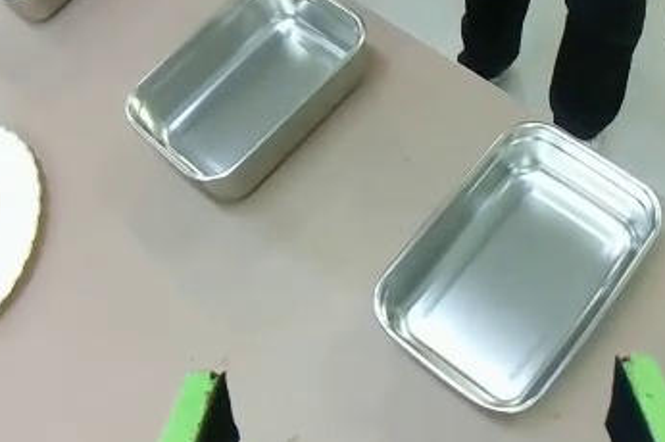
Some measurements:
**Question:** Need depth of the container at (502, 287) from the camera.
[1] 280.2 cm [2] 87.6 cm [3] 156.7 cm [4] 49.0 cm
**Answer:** [4]

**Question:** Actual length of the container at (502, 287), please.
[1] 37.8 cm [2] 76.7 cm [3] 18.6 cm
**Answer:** [3]

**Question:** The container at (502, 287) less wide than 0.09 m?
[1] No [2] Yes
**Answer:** [1]

